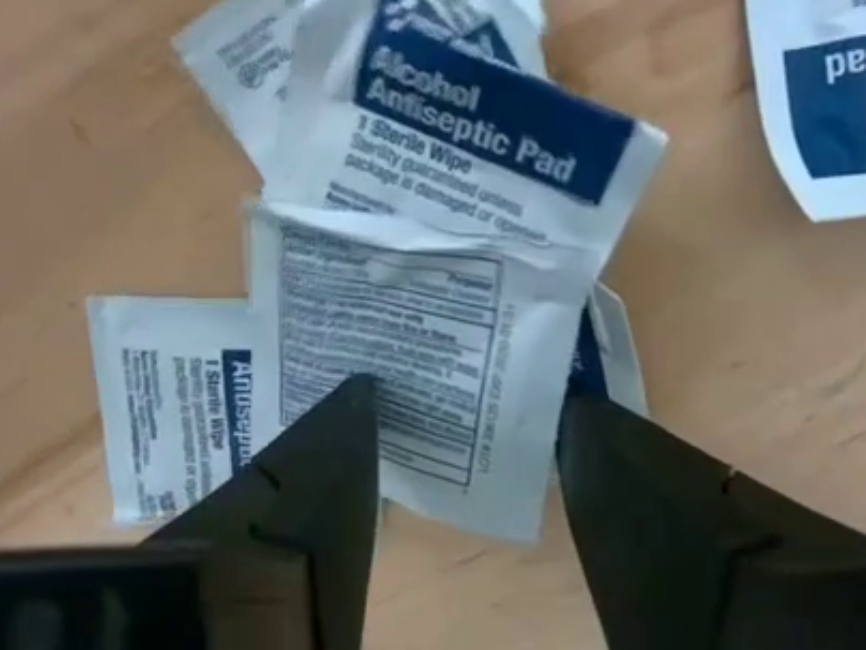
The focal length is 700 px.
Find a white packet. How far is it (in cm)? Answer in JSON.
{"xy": [431, 307], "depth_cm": 10.1}
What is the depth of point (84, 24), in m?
0.106
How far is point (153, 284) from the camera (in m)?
0.116
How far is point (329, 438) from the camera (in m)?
0.082
